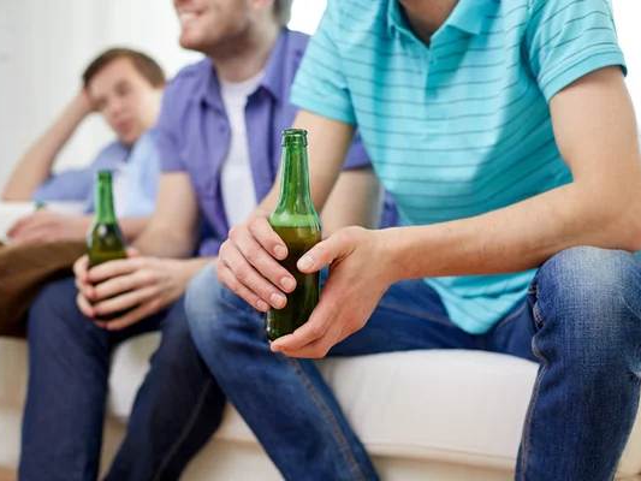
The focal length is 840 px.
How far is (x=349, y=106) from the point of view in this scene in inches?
46.9

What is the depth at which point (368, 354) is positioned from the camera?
3.75 feet

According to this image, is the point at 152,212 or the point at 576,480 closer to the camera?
the point at 576,480

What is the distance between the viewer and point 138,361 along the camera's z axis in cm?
131

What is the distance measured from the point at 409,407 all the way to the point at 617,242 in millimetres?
349

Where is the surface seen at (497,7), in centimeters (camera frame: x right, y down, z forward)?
(22, -30, 107)

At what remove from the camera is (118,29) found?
3308 millimetres

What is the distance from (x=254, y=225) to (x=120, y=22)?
2.70m

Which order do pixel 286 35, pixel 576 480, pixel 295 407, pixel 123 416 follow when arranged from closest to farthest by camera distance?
pixel 576 480, pixel 295 407, pixel 123 416, pixel 286 35

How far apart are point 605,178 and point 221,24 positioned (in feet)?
2.82

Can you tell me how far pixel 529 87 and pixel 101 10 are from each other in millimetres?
2664

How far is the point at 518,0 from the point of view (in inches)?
39.5

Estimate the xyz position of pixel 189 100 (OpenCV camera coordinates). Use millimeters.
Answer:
(-252, -270, 1610)

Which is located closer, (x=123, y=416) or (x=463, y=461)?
(x=463, y=461)

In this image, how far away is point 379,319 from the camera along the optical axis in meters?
1.13

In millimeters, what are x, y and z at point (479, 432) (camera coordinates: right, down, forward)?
(200, 241, 1057)

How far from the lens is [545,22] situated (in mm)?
967

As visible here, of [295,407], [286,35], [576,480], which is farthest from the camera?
[286,35]

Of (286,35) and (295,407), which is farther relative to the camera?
(286,35)

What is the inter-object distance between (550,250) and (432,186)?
252 mm

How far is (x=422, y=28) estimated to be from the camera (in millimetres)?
1138

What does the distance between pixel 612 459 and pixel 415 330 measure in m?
0.36

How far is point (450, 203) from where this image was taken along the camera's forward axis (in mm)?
1139
